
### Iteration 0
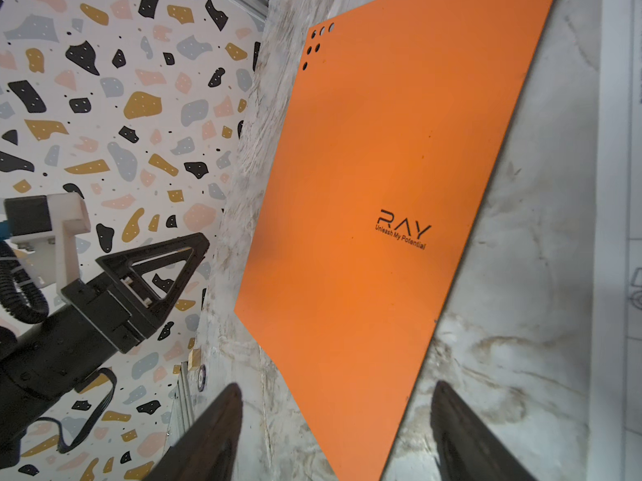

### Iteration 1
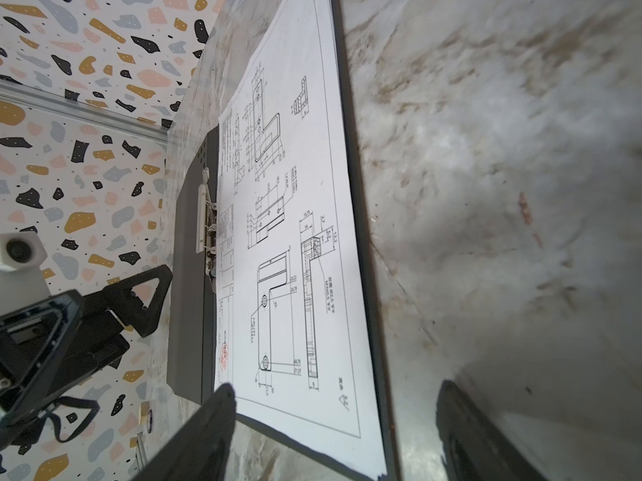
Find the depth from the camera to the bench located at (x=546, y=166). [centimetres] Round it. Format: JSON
{"result_cm": 8}
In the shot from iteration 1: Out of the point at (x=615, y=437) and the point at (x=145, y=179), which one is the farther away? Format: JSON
{"result": "point at (x=145, y=179)"}
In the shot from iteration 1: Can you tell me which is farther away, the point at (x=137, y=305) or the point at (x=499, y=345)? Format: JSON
{"result": "point at (x=137, y=305)"}
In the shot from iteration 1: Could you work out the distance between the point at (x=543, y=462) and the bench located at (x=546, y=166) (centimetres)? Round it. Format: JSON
{"result_cm": 8}
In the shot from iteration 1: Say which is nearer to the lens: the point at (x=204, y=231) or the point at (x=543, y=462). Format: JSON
{"result": "point at (x=543, y=462)"}
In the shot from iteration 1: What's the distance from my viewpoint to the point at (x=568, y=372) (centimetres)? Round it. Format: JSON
{"result_cm": 7}
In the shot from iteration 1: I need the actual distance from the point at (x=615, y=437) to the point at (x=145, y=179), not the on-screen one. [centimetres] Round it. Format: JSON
{"result_cm": 92}
